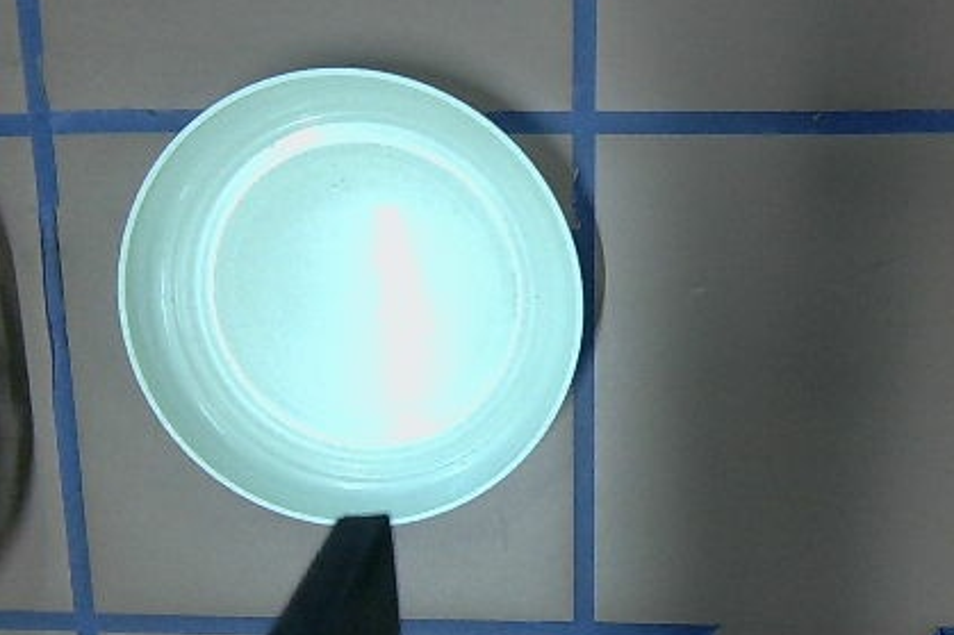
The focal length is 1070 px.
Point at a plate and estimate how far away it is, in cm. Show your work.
Position in the image: (351, 278)
Edges: (119, 295), (581, 295)
Size in pixels = 581 - 119 = 462 px
Actual size ≈ 19.8 cm
Depth = focal length × actual size / size in pixels = 1070 × 19.8 / 462 = 45.9 cm
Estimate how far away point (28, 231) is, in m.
0.474
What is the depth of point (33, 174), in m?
0.469
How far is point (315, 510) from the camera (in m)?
0.470
